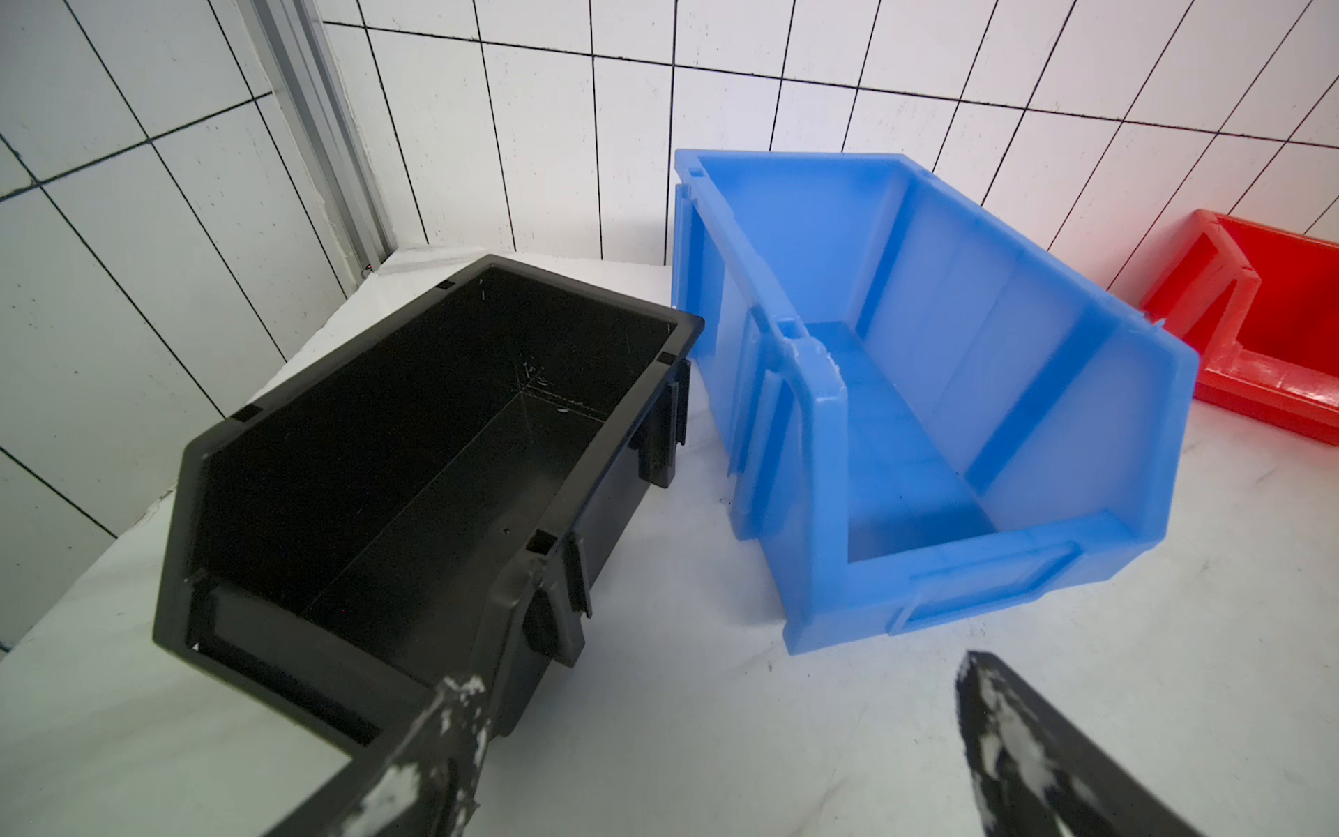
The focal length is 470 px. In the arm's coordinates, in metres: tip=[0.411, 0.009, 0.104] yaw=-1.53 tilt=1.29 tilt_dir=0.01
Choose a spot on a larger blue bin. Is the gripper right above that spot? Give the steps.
Larger blue bin: at (950, 405)
Where the gripper would land: (664, 793)
Offset right in the picture ≈ 0.163 m
Offset up in the picture ≈ 0.176 m
Picture right, in the arm's axes = (cos(yaw), sin(yaw)) = (cos(-1.53), sin(-1.53)) = (0.041, -0.999)
Picture up, in the arm's axes = (-sin(yaw), cos(yaw)) = (0.999, 0.041)
Move = offset right · picture right + offset up · picture up = 0.163 · (0.041, -0.999) + 0.176 · (0.999, 0.041) = (0.183, -0.156) m
Goal = tip + move = (0.411, 0.009) + (0.183, -0.156) = (0.594, -0.147) m
Length of the move = √(0.183² + (-0.156)²) = 0.240 m
Lined up (within 0.02 m)? 0.240 ≥ 0.02, so no
